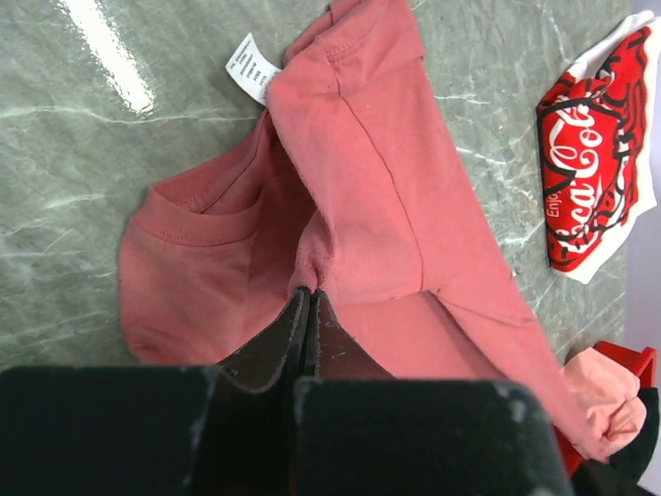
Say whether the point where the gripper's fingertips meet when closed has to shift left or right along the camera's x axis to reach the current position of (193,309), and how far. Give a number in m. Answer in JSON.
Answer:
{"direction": "left", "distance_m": 0.073}

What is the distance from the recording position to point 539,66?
15.84 inches

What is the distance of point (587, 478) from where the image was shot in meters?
0.506

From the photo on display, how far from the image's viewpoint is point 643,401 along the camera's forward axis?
61.7 cm

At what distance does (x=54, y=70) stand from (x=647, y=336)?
938 mm

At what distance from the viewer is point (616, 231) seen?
530mm

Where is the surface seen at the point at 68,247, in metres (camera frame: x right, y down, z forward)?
(-0.137, -0.002, 0.211)

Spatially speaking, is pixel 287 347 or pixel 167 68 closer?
pixel 287 347

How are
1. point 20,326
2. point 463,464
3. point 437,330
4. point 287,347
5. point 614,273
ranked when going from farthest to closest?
point 614,273 → point 437,330 → point 20,326 → point 287,347 → point 463,464

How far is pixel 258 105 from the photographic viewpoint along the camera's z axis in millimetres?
249

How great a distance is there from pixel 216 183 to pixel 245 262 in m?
0.050

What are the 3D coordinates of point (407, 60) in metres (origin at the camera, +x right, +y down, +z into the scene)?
(0.055, -0.132, 0.279)

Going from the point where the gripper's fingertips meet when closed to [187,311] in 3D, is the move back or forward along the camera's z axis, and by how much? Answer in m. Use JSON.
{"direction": "forward", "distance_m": 0.087}

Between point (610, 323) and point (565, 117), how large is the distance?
1.624 feet

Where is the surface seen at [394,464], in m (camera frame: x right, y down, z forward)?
(0.005, 0.016, 0.029)

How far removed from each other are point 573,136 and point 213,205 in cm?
37.8

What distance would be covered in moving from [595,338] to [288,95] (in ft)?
2.325

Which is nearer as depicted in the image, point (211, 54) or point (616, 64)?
point (211, 54)

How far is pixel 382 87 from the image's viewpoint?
280 millimetres

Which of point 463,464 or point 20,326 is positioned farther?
point 20,326

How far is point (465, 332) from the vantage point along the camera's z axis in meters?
0.415

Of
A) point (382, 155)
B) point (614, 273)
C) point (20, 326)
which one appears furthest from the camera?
point (614, 273)

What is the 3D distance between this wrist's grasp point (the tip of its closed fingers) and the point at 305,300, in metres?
0.020

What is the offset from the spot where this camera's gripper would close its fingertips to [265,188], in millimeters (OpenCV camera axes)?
(-32, -55, 96)

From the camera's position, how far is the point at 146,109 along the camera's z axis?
0.704 feet

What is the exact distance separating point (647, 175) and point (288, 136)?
569mm

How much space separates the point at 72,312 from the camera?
0.722 feet
